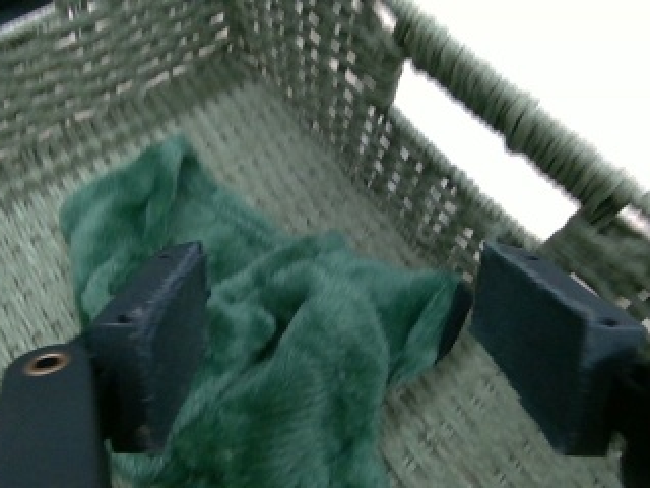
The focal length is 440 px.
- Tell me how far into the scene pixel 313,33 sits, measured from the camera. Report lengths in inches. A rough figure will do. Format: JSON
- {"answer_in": 8}
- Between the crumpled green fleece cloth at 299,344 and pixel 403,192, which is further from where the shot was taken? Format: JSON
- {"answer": "pixel 403,192"}
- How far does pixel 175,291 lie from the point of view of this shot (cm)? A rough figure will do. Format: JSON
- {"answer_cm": 8}
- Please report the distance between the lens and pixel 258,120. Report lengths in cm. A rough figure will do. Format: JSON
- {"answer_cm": 27}
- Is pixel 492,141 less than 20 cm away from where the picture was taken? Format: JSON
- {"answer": false}
